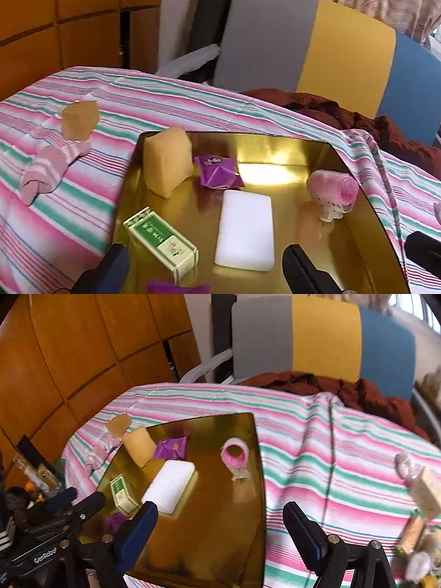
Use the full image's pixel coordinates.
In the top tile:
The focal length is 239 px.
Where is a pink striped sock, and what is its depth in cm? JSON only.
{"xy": [50, 168], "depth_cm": 25.9}
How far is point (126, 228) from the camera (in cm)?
21.1
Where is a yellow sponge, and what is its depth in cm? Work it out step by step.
Location: (167, 161)
Edges: (168, 128), (168, 198)
Size in the image = 198 - 128 = 70 px
Real size ≈ 8.2 cm
Distance from the camera = focal length × real size / size in the image = 239 × 8.2 / 70 = 28.0 cm
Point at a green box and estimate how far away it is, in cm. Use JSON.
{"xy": [161, 243], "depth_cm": 20.1}
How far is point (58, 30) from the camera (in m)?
0.624
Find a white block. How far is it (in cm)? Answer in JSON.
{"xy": [245, 230], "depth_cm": 23.4}
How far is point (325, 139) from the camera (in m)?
0.428
